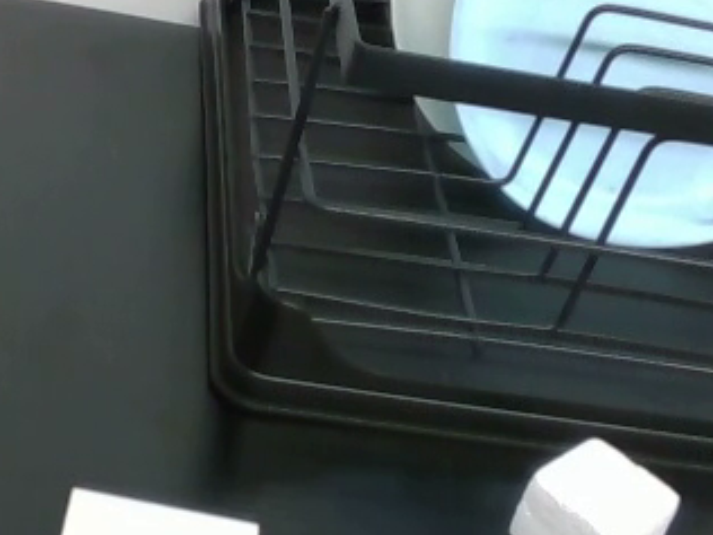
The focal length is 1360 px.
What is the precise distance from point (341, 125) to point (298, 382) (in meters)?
0.166

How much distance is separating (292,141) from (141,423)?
0.101 meters

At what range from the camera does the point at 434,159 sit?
574mm

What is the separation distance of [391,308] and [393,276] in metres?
0.067

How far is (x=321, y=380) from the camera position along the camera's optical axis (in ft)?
1.461

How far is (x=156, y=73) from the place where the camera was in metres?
0.613

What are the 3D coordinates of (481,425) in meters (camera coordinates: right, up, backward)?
(0.042, -0.053, -0.461)

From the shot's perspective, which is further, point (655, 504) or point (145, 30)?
point (145, 30)

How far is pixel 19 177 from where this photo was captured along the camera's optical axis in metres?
0.521

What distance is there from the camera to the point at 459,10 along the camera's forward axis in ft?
1.620

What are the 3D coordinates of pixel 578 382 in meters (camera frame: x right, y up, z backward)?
(0.075, -0.039, -0.471)

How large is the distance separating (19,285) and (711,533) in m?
0.247

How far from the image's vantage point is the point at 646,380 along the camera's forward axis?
482mm

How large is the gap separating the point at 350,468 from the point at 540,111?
0.128 metres

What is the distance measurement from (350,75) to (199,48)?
28.0 cm

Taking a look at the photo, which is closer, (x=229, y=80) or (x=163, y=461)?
(x=163, y=461)

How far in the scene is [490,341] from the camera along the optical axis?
46.7 centimetres

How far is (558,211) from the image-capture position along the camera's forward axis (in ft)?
1.740

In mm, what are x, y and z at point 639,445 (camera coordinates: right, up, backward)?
(96, -61, -472)

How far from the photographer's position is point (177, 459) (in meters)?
0.418
